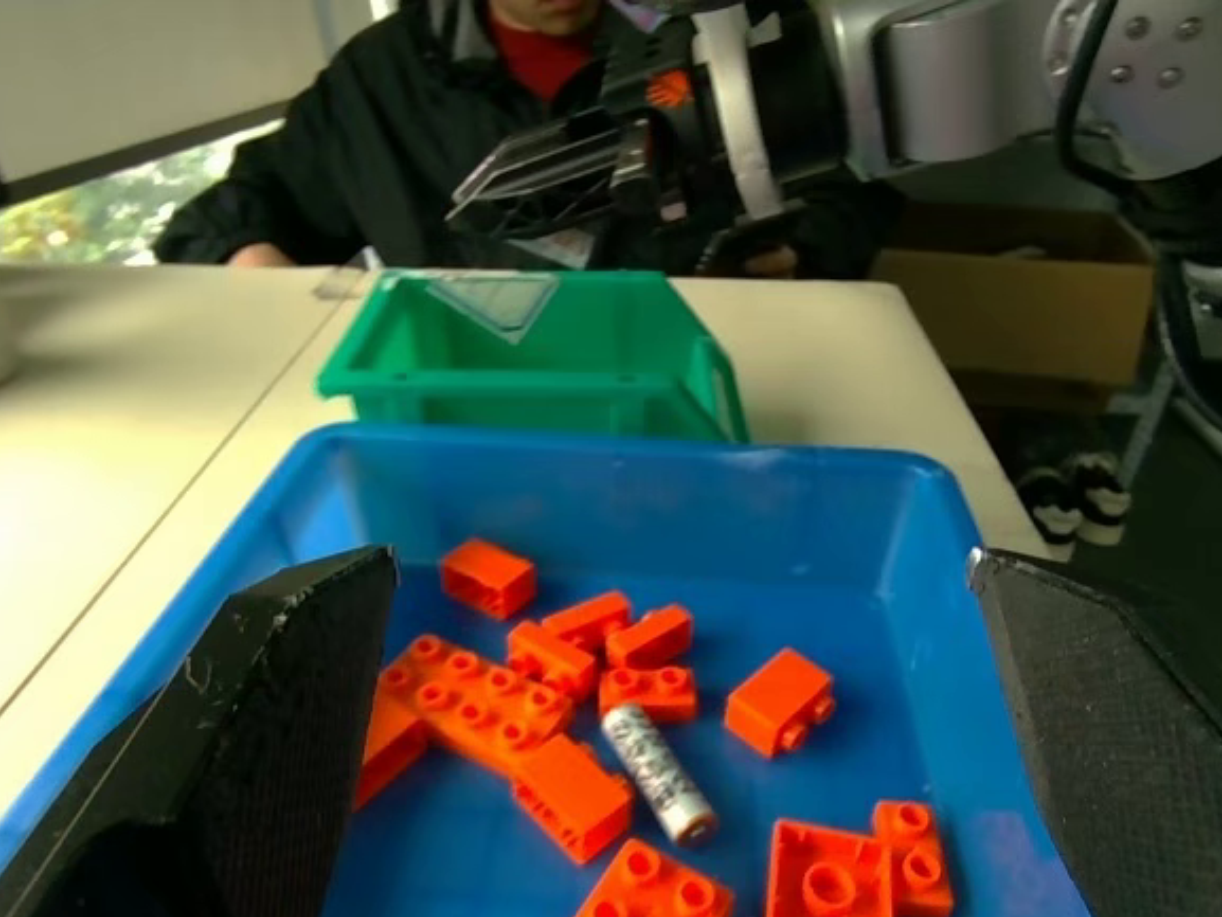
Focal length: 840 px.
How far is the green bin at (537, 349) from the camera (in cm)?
39.9
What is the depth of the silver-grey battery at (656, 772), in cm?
24.5
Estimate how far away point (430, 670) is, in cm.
27.2
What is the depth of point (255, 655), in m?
0.067
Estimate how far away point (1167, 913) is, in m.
0.064
